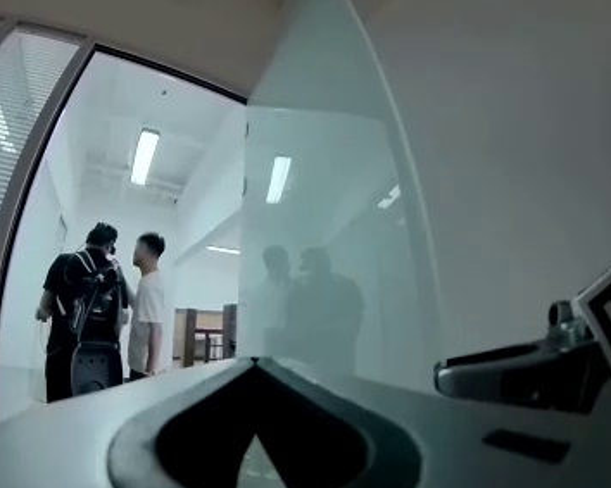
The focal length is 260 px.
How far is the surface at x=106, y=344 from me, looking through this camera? I'd say 46.1 inches.
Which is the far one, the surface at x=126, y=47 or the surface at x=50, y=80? I'd go with the surface at x=126, y=47.
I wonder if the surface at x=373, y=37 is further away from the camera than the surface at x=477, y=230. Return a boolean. True
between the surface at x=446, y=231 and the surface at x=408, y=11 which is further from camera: The surface at x=408, y=11 lies farther out.
